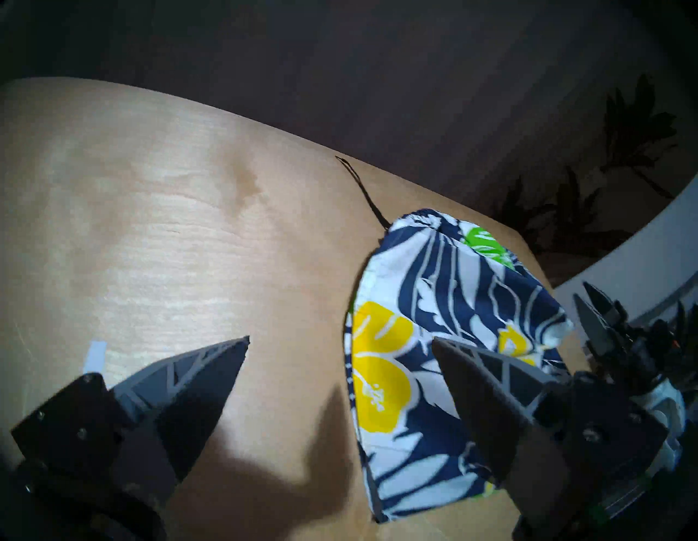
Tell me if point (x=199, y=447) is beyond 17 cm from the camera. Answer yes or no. No.
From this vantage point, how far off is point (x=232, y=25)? Approx. 61.4 cm.
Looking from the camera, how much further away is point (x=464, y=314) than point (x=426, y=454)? Approx. 6.5 cm.
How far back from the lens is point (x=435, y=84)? Approx. 84.5 cm.
